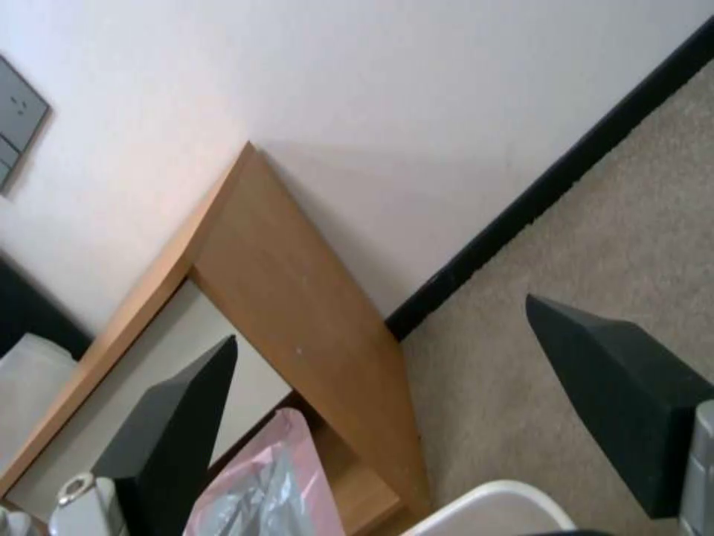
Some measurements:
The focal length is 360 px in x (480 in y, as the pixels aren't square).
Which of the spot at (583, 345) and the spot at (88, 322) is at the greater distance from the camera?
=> spot at (88, 322)
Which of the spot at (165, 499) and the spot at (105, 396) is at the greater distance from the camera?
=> spot at (105, 396)
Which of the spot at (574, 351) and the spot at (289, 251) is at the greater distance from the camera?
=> spot at (289, 251)
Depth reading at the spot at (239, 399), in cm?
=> 41.7
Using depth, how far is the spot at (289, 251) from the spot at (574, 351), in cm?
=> 47.2
